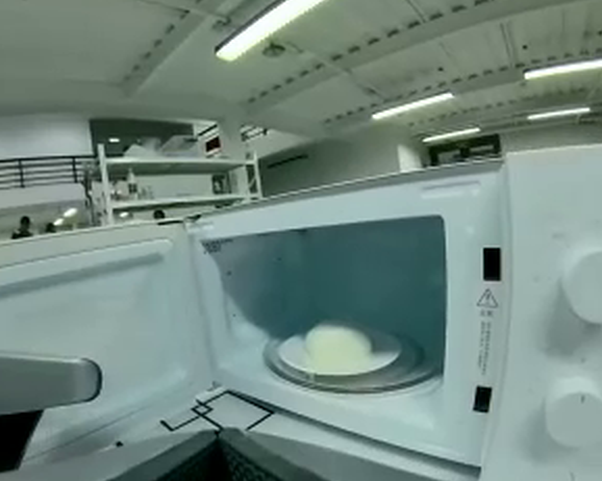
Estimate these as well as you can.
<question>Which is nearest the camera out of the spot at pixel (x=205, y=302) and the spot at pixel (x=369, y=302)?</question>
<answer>spot at pixel (x=205, y=302)</answer>
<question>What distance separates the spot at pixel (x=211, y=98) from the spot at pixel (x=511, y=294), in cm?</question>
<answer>449.8</answer>
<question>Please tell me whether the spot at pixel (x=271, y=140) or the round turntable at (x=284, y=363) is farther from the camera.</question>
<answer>spot at pixel (x=271, y=140)</answer>
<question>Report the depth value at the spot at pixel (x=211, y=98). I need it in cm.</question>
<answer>402.7</answer>
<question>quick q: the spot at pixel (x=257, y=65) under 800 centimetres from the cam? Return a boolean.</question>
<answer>true</answer>
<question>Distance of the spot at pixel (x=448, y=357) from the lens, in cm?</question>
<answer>23.8</answer>
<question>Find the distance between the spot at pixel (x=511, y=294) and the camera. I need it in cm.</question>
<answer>19.9</answer>
